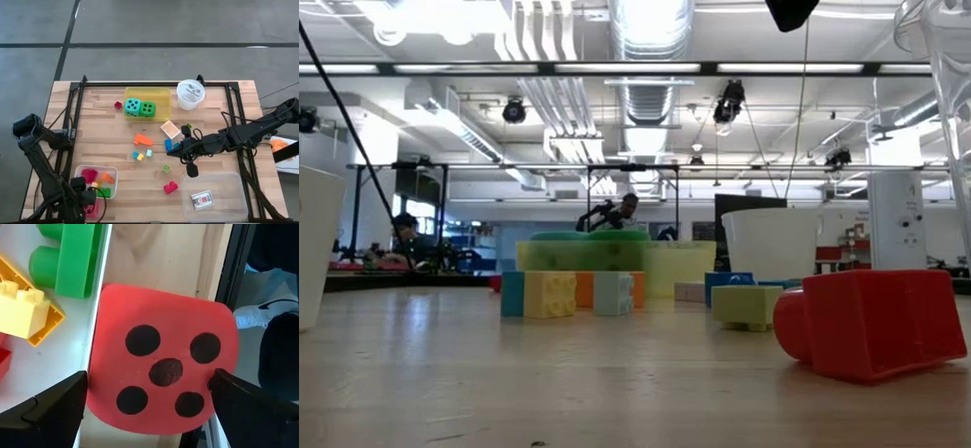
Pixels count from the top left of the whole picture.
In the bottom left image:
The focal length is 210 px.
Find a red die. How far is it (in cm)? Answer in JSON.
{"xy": [163, 375], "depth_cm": 10.7}
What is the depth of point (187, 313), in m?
0.100
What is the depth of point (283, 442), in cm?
6.1
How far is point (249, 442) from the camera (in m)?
0.076
